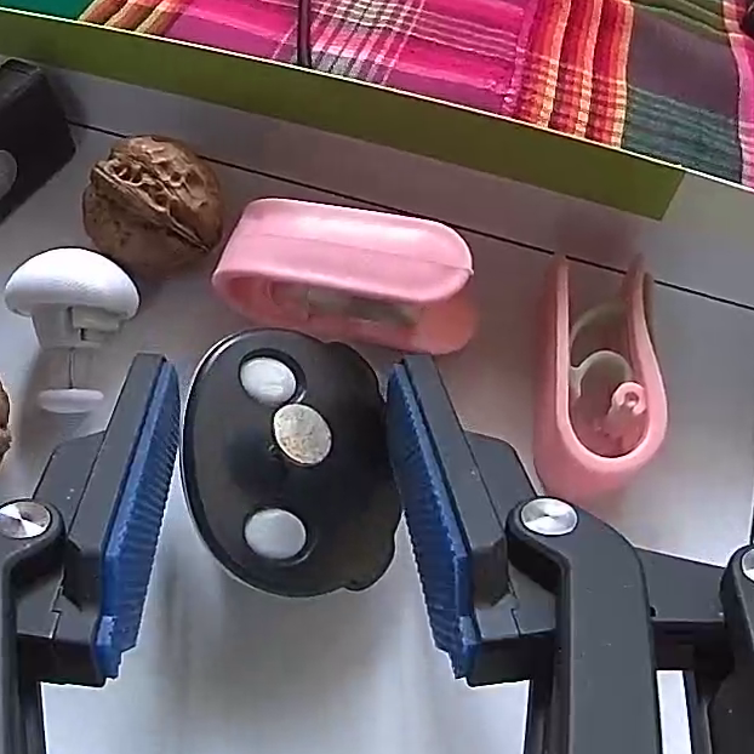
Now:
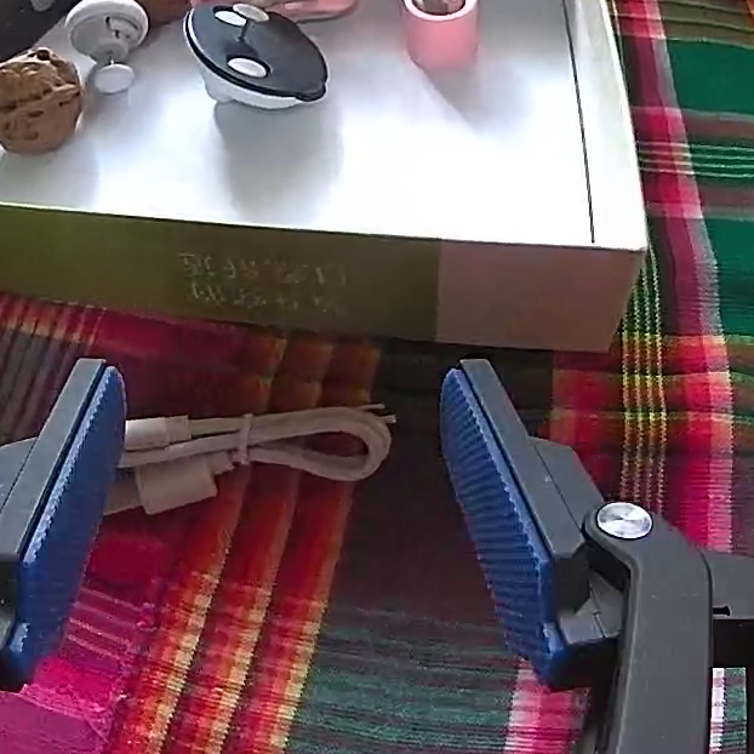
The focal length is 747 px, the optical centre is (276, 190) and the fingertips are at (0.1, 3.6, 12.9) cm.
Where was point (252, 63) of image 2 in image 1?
[285, 521]
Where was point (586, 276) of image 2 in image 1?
out of view
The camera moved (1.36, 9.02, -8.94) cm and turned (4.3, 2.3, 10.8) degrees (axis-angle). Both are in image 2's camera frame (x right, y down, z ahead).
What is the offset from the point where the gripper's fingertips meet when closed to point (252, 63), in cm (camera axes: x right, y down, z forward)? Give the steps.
In image 1: (285, 521)
Lens distortion: significant, but it mostly cancels in the depth
Without the rotation = (285, 521) rotated by (-4.3, -2.3, -10.8) degrees = (324, 585)
Disparity in y = 585 − 63 = 522 px
Pixels from centre = 585 − 190 = 395 px
Depth = (focal length × move down − pixels from centre × move ahead) ÷ disparity = (747 × 9.02 − 395 × (-8.94)) ÷ 522 = (6737.94 − (-3531.3)) ÷ 522 = 10269.24 ÷ 522 = 19.7 cm
Right of the camera = (x − centre x) × depth ÷ focal length = (252 − 276) × 19.7 ÷ 747 = -0.6 cm
Down from the camera = (y − centre y) × depth ÷ focal length = (63 − 190) × 19.7 ÷ 747 = -3.3 cm
Offset = (right, down, depth) − fingertips = (-0.6, -3.3, 19.7) − (0.1, 3.6, 12.9) = (-0.7, -6.9, 6.8) cm
Between the fingers? no
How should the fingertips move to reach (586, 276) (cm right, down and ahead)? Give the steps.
In image 1: out of view, so can't triangulate
Depth by eye ≈ 12.6 cm
Right of the camera ≈ 5.6 cm
Down from the camera ≈ 1.6 cm
Offset = (right, down, depth) − fingertips = (5.6, 1.6, 12.6) − (0.1, 3.6, 12.9) = (5.5, -2.0, -0.3) cm
Between the fingers? no
